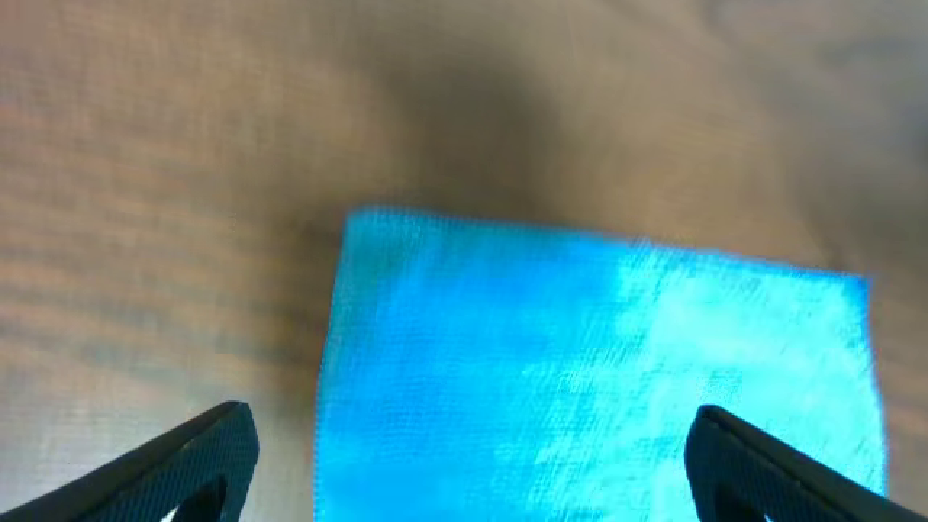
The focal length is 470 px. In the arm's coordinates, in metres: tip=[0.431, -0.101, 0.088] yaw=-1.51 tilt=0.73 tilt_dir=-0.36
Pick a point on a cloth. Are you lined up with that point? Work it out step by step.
Cloth: at (537, 345)
Going straight down, the gripper lands at: (381, 393)
Gap right in the image ≈ 0.067 m
Gap up in the image ≈ 0.019 m
Image right, in the arm's axes = (cos(yaw), sin(yaw)) = (cos(-1.51), sin(-1.51)) = (0.061, -0.998)
Image up, in the arm's axes = (-sin(yaw), cos(yaw)) = (0.998, 0.061)
Move = gap right · image right + gap up · image up = 0.067 · (0.061, -0.998) + 0.019 · (0.998, 0.061) = (0.023, -0.066) m
New position = tip + move = (0.431, -0.101) + (0.023, -0.066) = (0.454, -0.167) m
Distance to move = √(0.023² + (-0.066)²) = 0.070 m
Lined up (within 0.02 m)? 0.070 ≥ 0.02, so no
